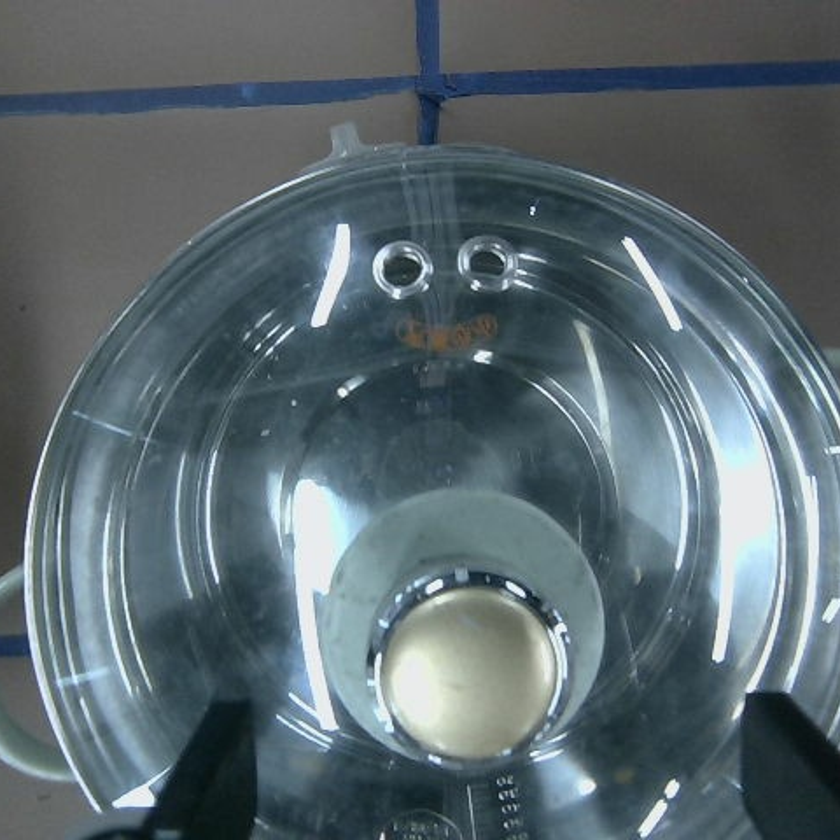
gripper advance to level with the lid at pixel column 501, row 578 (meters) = 0.015
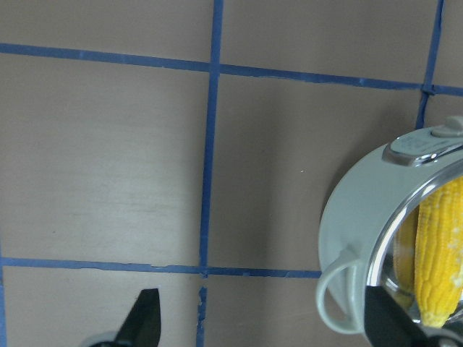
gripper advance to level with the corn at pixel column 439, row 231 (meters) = 0.166
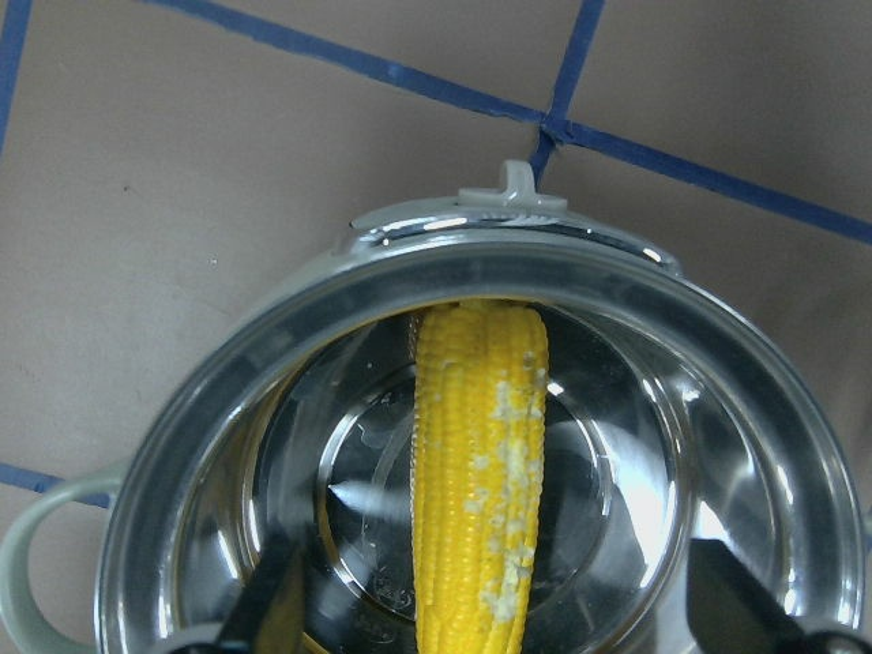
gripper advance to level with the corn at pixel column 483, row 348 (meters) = 0.067
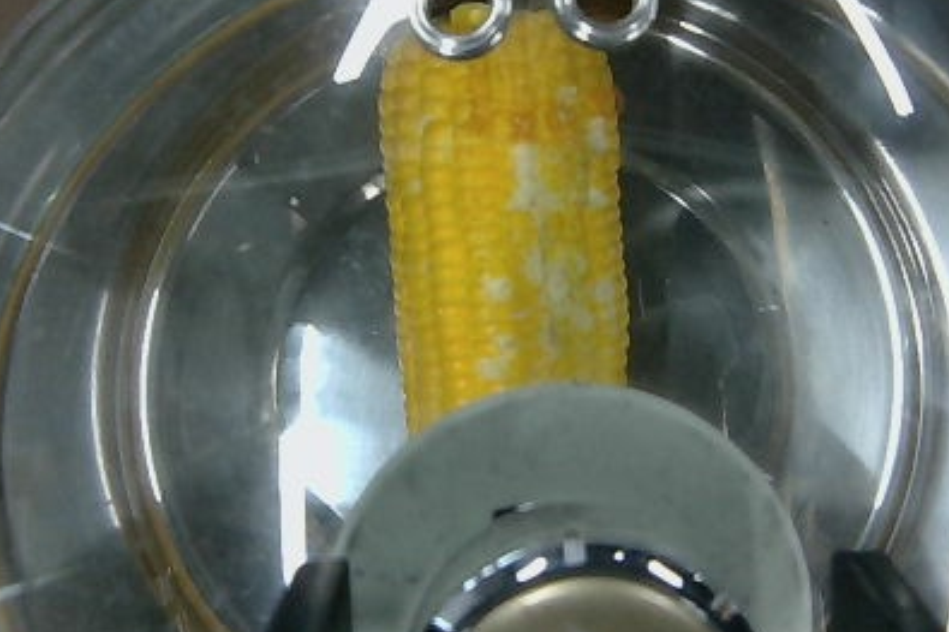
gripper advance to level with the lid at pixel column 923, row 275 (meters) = 0.089
